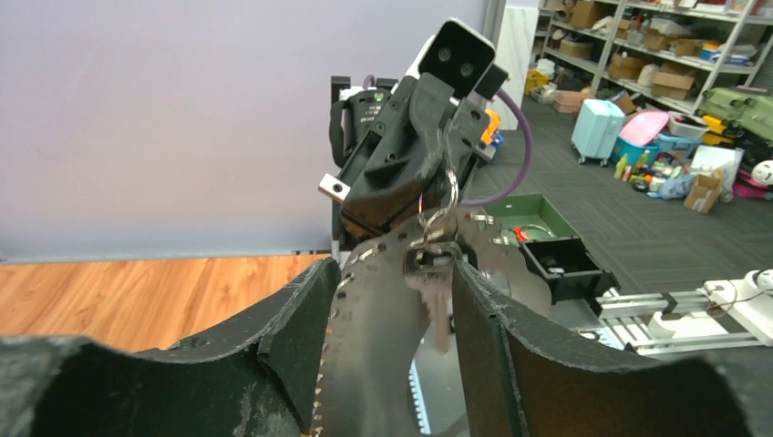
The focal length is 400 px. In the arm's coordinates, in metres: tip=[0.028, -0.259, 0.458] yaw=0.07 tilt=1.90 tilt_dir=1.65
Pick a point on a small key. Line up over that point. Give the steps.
Small key: at (427, 270)
Spot straight below the gripper: (386, 340)
Offset right in the picture ≈ 0.016 m
Offset up in the picture ≈ 0.010 m
Picture right, in the arm's axes = (cos(yaw), sin(yaw)) = (cos(0.07), sin(0.07)) = (0.998, 0.070)
Picture up, in the arm's axes = (-sin(yaw), cos(yaw)) = (-0.070, 0.998)
Move = offset right × picture right + offset up × picture up = 0.016 × (0.998, 0.070) + 0.010 × (-0.070, 0.998) = (0.015, 0.011) m
Target = tip + move = (0.028, -0.259) + (0.015, 0.011) = (0.043, -0.248) m
Length of the move = √(0.015² + 0.011²) = 0.019 m
Already lined up (within 0.02 m)? 0.019 < 0.02, so yes
